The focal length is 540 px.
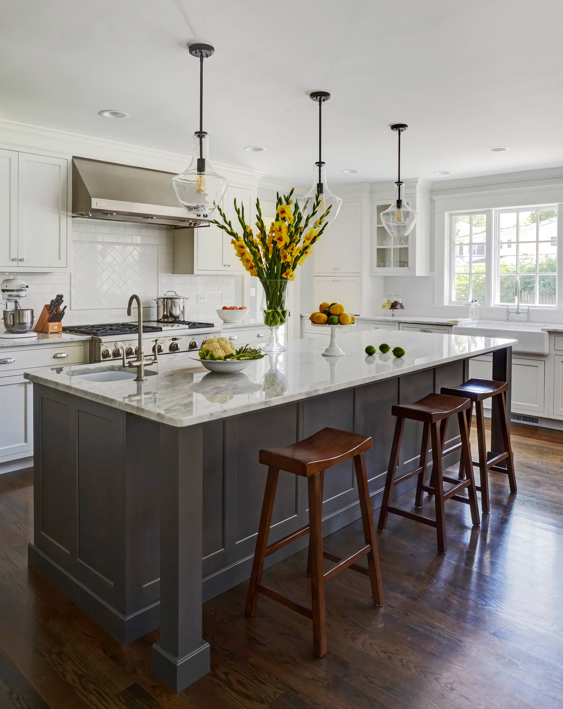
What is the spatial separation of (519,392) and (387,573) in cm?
342

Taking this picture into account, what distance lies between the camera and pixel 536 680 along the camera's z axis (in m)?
1.84

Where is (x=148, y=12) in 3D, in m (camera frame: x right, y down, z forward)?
(-0.61, -1.56, 2.45)

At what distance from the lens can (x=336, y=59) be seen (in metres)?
2.95

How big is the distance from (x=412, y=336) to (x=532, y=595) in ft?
6.96

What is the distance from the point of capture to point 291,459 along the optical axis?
1.99 meters

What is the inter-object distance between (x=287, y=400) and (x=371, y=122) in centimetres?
289

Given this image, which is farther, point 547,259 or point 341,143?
point 547,259

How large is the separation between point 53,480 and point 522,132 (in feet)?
13.8

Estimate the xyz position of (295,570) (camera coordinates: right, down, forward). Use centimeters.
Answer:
(7, 103, 257)

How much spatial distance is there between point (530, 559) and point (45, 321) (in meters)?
3.82

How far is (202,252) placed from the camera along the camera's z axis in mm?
5430

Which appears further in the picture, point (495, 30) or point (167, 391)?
point (495, 30)

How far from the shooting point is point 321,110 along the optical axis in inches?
146

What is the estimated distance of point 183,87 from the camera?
335 centimetres

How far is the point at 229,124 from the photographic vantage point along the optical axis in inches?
162

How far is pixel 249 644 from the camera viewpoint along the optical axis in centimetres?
203

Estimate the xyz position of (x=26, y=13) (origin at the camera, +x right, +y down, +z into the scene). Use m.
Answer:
(-1.17, -1.57, 2.48)

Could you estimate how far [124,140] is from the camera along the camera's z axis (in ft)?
15.1

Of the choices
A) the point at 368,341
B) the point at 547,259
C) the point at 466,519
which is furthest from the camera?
the point at 547,259

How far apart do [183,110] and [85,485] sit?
9.01 ft

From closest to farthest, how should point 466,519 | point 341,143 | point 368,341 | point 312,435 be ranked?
point 312,435 → point 466,519 → point 368,341 → point 341,143

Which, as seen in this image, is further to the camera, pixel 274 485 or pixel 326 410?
pixel 326 410
